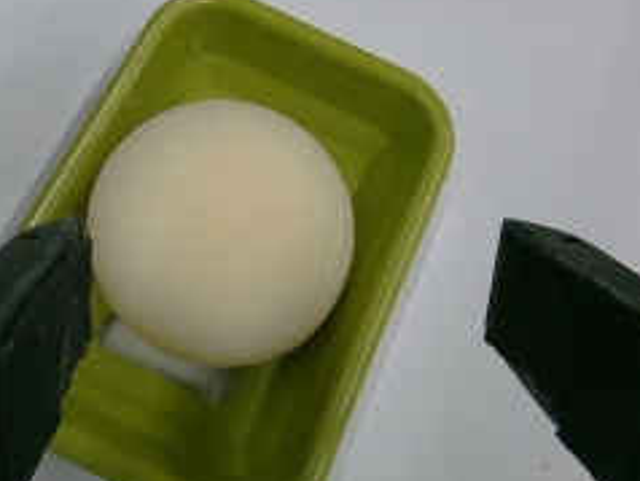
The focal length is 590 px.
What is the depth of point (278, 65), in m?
0.18
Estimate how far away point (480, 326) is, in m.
0.18
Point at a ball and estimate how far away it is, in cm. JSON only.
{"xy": [221, 251], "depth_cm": 13.8}
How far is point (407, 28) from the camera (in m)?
0.22
